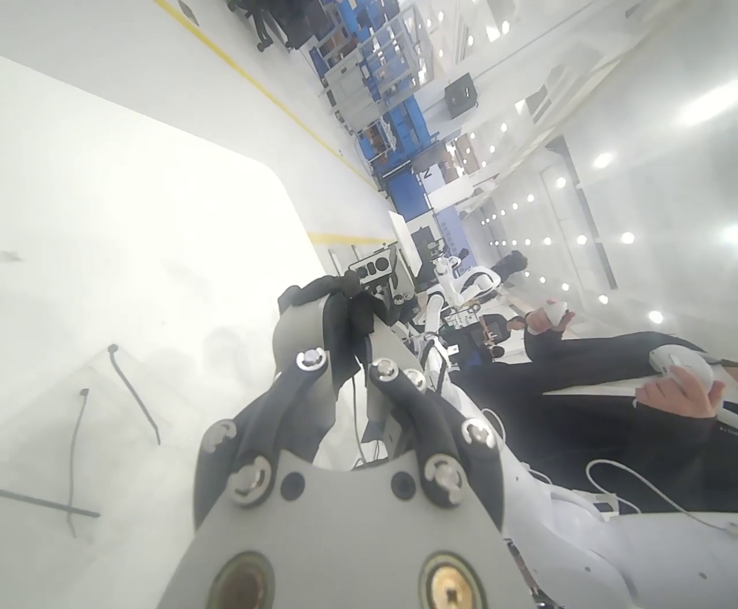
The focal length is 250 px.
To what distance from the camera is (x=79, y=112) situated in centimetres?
26.4

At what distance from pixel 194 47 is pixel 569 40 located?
747.2 centimetres

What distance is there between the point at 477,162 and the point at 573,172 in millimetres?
2366

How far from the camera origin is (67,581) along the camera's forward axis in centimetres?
15.7

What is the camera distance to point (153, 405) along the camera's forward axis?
22.8 centimetres

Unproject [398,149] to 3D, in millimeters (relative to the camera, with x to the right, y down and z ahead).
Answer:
(1012, -3544, 5948)

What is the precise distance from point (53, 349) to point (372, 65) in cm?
661.8

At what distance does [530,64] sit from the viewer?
5.463 metres

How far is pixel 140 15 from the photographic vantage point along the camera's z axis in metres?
1.329

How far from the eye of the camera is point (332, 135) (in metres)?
4.211

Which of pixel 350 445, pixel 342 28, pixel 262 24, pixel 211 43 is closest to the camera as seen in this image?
pixel 350 445

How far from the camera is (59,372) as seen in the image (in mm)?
186

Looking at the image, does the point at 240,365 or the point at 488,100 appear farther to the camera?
the point at 488,100

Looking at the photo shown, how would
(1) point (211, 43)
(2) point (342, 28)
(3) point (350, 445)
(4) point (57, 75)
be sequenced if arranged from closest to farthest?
1. (3) point (350, 445)
2. (4) point (57, 75)
3. (1) point (211, 43)
4. (2) point (342, 28)

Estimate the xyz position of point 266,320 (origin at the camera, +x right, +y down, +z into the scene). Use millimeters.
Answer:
(-136, 28, 391)

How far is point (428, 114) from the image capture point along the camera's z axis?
5.834m

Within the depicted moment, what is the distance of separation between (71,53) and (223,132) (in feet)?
2.405

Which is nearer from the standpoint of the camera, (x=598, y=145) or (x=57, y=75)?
(x=57, y=75)

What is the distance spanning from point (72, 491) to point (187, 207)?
0.305m

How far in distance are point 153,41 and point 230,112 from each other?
480 mm

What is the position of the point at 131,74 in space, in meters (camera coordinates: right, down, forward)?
(-1.005, -1.023, 1.152)

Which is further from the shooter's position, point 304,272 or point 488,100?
point 488,100

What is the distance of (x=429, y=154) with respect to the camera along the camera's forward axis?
6066 mm
